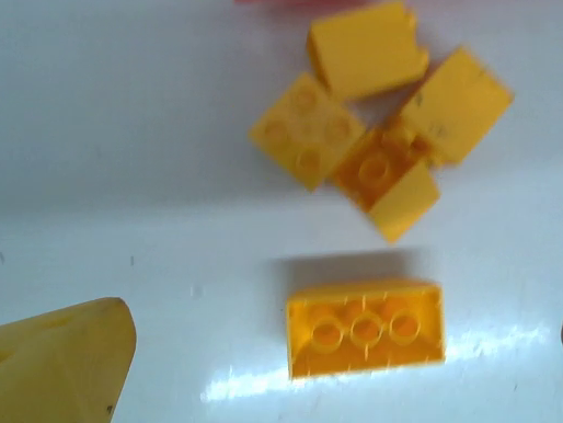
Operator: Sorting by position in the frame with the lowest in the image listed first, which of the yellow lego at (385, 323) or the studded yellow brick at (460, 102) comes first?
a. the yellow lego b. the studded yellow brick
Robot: a
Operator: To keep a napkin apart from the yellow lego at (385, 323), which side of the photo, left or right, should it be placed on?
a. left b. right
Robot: a
